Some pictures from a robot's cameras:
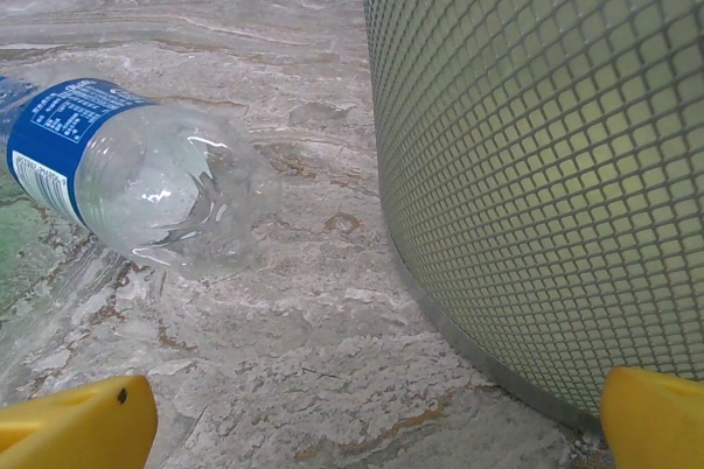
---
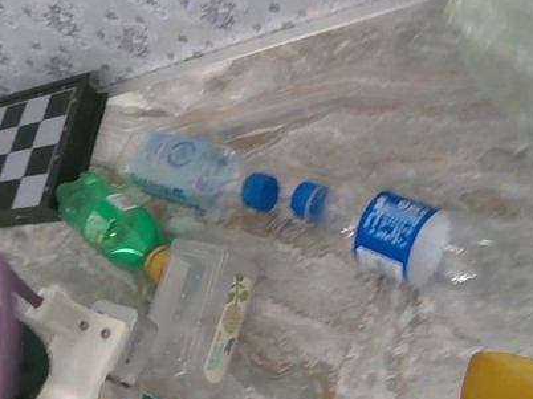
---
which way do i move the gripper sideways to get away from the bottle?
right
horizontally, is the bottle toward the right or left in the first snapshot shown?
left
